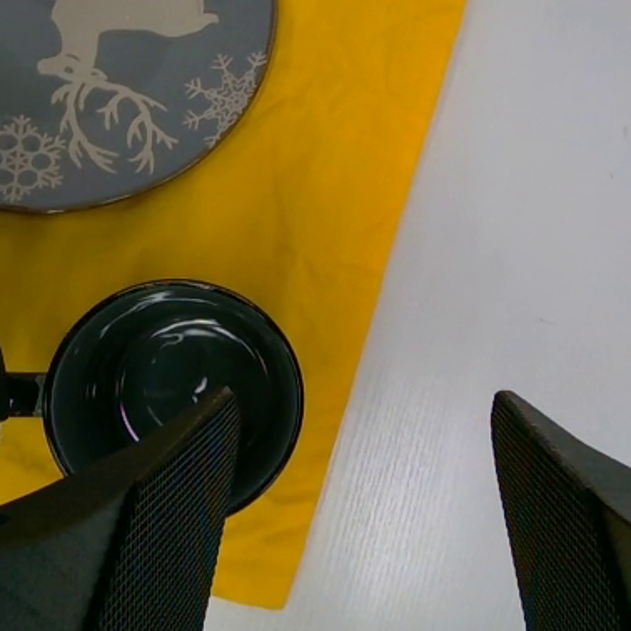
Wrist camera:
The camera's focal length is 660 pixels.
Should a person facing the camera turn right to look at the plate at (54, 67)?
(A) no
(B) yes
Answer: (B)
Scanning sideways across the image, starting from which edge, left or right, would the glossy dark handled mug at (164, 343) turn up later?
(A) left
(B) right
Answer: (B)
